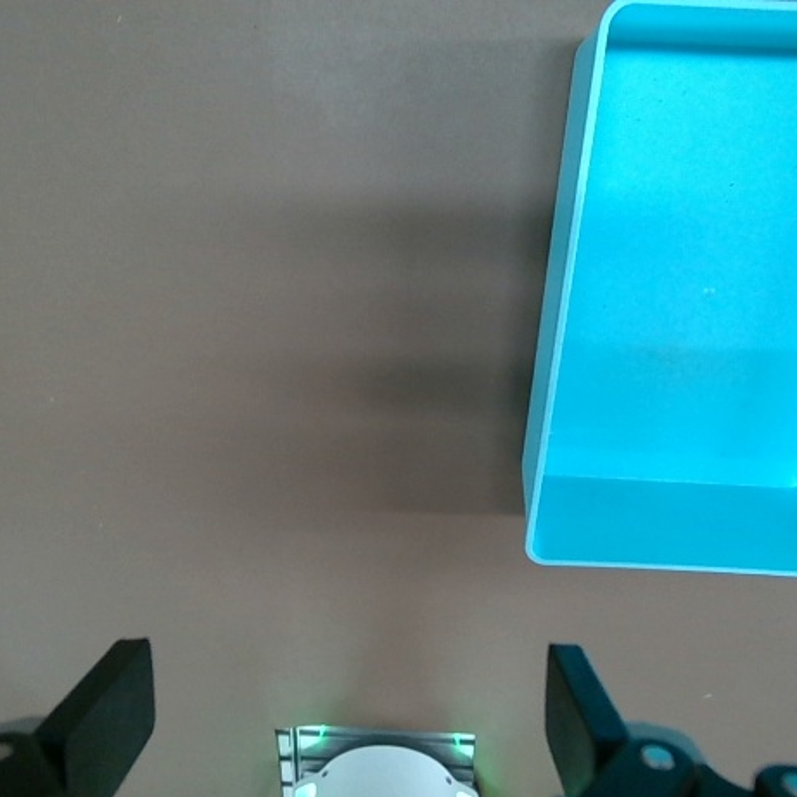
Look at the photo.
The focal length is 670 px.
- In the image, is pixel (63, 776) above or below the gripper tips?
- below
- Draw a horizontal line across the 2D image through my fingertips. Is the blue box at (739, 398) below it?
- no
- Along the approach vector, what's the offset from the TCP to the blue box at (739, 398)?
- approx. 12.8 in
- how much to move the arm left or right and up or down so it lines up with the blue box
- right: 10.3 in, up: 1.4 in
